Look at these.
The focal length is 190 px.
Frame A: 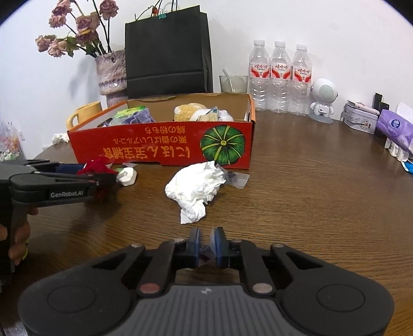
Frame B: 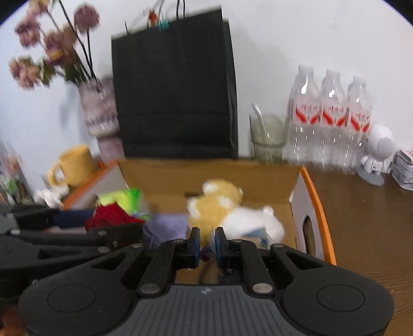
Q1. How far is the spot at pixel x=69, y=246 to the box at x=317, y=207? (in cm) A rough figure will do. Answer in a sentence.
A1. I'd say 23 cm.

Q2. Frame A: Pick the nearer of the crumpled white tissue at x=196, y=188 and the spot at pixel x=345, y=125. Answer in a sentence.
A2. The crumpled white tissue at x=196, y=188 is closest.

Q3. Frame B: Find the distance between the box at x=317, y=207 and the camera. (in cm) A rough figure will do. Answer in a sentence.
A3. I'd estimate 19 cm.

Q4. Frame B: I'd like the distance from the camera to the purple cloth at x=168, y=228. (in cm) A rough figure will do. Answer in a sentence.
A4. The depth is 27 cm.

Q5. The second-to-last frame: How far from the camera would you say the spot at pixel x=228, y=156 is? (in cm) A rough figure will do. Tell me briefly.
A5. Around 26 cm.

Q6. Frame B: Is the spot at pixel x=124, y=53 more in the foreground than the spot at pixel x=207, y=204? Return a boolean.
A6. False

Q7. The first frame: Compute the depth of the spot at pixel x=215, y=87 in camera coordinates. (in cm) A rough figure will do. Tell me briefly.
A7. Roughly 58 cm.

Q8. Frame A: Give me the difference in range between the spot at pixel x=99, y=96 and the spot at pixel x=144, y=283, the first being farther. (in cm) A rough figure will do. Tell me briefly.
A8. Roughly 63 cm.

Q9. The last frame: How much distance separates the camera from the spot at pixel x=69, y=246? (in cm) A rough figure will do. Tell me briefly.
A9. Approximately 8 cm.

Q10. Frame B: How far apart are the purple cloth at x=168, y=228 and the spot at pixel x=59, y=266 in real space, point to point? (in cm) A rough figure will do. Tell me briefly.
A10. roughly 20 cm

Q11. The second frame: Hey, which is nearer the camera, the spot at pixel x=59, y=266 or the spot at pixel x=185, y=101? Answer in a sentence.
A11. The spot at pixel x=59, y=266 is closer.

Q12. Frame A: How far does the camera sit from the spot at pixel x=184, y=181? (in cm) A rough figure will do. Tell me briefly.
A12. Looks like 21 cm.

